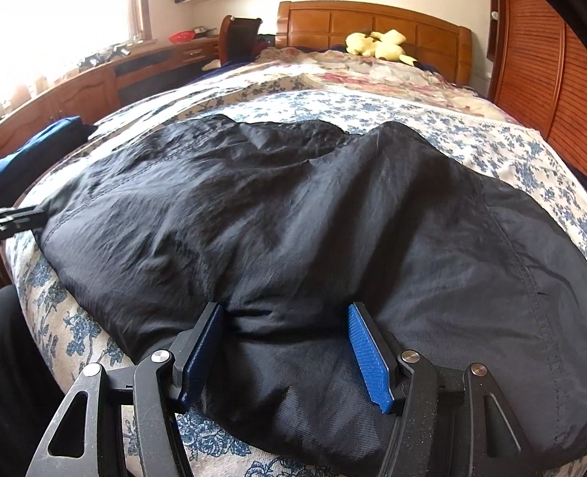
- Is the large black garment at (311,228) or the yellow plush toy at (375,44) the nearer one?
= large black garment
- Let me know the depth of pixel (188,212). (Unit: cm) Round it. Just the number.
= 14
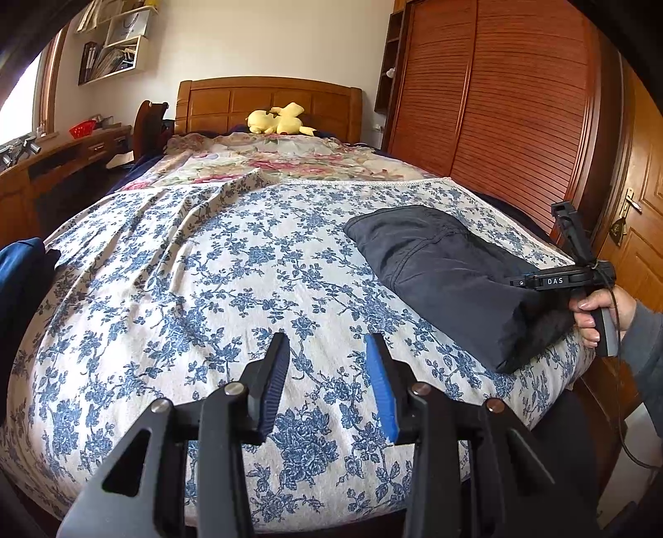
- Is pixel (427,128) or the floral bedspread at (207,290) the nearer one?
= floral bedspread at (207,290)
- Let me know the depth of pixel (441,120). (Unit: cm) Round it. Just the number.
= 114
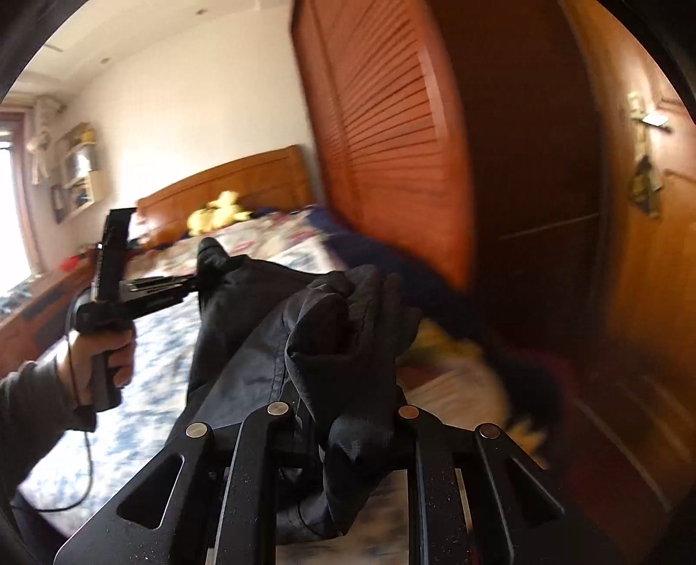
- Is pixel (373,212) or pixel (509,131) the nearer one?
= pixel (509,131)
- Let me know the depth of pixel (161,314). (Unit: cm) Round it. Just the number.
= 76
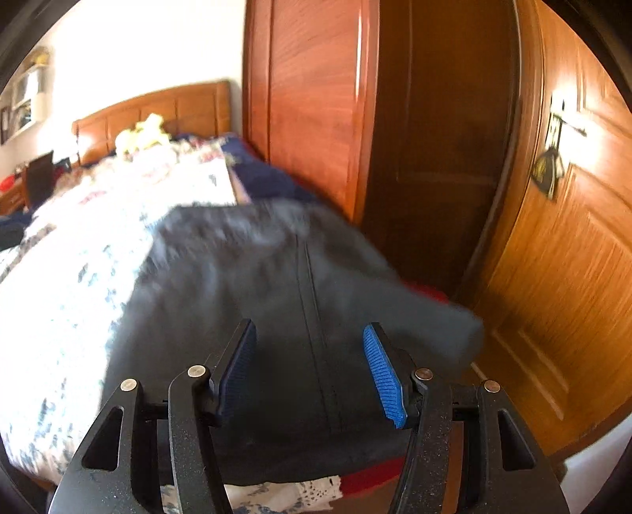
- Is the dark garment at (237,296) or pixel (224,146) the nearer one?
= dark garment at (237,296)
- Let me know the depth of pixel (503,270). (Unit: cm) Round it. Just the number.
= 62
